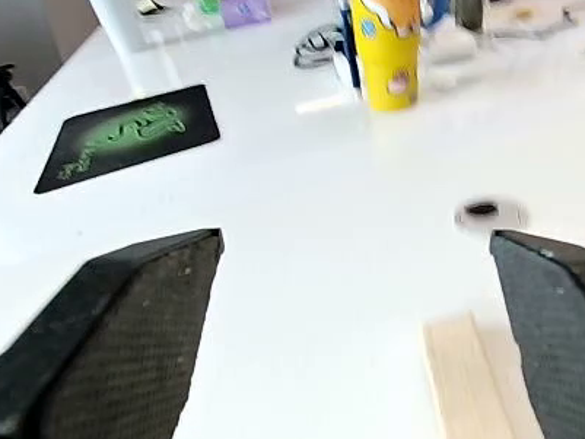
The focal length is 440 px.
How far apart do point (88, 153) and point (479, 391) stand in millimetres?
597

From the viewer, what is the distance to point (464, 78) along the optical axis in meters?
0.568

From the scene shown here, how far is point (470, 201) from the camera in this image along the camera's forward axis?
1.210ft

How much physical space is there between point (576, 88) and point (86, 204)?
58.5 centimetres

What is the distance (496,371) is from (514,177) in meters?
0.202

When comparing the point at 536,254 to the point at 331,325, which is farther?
the point at 331,325

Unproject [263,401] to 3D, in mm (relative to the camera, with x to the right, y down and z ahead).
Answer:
(-17, 114, 283)

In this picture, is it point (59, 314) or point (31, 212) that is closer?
point (59, 314)

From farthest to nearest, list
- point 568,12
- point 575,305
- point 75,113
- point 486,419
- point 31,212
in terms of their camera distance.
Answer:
point 75,113
point 568,12
point 31,212
point 486,419
point 575,305

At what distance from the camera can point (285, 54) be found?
0.811m

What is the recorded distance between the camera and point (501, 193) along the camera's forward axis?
36.8 cm

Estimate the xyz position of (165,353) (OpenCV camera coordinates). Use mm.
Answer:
(-21, 22, 77)

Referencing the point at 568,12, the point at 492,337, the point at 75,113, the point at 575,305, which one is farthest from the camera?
the point at 75,113

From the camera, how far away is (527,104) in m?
0.476

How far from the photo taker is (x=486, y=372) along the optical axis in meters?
0.233

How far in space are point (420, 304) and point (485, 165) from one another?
0.595ft

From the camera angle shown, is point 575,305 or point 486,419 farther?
point 486,419

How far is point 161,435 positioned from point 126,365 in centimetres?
1.7

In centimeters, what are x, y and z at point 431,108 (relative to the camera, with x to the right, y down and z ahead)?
(17.1, -13.7, 52.5)

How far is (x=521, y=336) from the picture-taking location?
0.079 meters

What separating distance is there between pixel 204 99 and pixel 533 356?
0.703 meters

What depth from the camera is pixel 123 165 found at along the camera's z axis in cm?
59.7

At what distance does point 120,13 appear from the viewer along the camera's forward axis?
1023 millimetres
